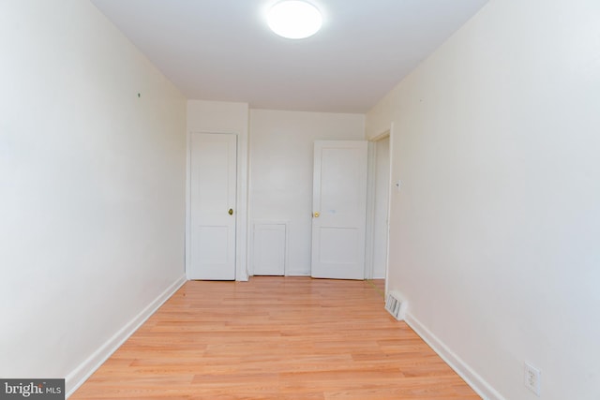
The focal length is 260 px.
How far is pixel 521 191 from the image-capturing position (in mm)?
1349

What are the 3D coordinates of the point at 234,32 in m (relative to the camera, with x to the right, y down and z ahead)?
(-0.47, -1.22, 1.90)

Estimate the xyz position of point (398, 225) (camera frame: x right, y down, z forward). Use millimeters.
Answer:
(1023, 262, 2709)

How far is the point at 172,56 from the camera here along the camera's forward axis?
2281mm

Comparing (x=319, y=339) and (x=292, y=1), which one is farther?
(x=319, y=339)

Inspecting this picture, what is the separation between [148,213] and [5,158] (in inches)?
52.3

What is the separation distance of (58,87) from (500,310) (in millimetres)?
2734

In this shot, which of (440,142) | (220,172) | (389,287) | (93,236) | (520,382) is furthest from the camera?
(220,172)

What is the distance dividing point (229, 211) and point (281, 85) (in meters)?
1.71

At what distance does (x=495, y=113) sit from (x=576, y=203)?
2.16ft

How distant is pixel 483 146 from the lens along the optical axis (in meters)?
1.60

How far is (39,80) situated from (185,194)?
218cm

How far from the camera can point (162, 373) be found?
173 centimetres

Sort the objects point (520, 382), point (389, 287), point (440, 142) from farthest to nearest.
point (389, 287)
point (440, 142)
point (520, 382)

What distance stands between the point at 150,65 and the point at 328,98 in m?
1.90

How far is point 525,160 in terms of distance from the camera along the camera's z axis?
1.33 meters

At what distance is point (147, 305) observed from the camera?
246 cm

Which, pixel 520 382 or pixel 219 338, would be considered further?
pixel 219 338

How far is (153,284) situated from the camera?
8.46 feet

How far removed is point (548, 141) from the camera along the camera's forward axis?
1212 millimetres

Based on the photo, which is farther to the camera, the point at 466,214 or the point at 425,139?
the point at 425,139

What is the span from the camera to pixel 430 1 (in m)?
1.55

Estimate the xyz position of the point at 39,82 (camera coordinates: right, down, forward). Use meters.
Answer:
(-1.30, -0.59, 1.31)
